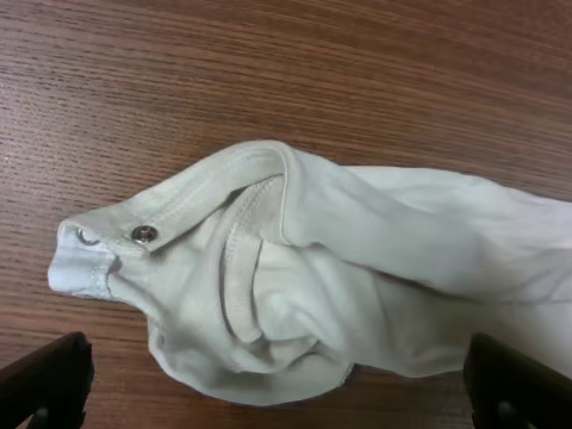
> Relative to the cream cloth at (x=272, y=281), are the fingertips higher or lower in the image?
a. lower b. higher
a
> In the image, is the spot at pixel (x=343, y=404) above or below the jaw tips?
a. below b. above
a
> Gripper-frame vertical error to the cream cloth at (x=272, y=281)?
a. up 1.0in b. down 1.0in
b
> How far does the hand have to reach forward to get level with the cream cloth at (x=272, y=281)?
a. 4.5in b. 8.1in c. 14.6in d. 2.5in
d
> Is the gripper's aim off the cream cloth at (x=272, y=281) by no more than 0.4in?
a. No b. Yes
a
